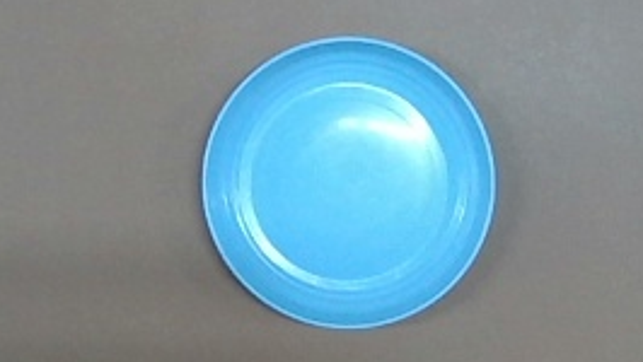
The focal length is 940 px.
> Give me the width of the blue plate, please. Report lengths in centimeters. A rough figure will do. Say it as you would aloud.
twenty centimetres
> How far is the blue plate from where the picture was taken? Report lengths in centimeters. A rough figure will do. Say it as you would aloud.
sixty-four centimetres
